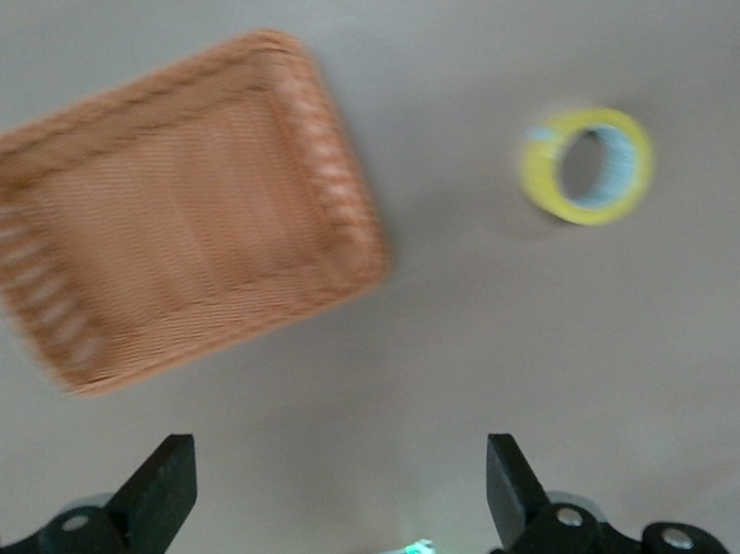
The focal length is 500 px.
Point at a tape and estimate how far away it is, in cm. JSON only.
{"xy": [623, 181], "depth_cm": 49.5}
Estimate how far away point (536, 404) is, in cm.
57.1
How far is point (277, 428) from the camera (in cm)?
55.1
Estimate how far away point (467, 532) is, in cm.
61.2
